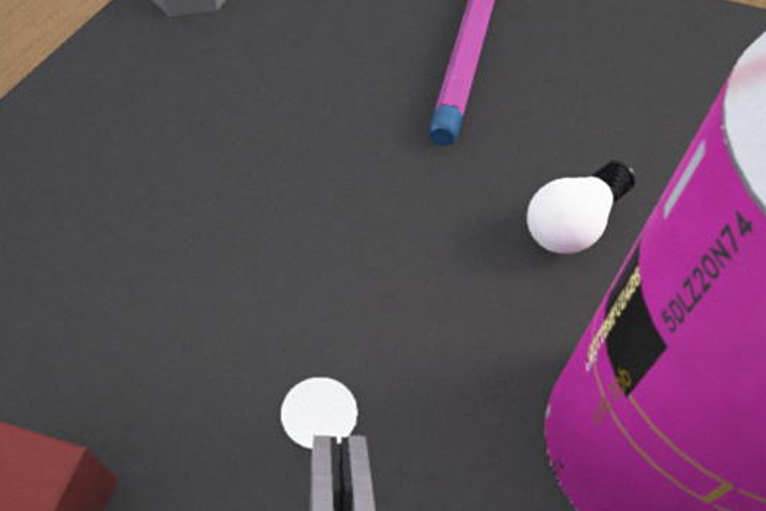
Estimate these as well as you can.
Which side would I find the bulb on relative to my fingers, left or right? right
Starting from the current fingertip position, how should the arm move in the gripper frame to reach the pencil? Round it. 5 centimeters right, 10 centimeters up, 13 centimeters forward
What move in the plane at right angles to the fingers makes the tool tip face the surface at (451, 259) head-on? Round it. 4 centimeters right, 4 centimeters up
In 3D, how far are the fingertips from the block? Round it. 8 centimeters
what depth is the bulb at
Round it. 21 centimeters
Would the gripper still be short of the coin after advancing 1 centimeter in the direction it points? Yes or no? yes
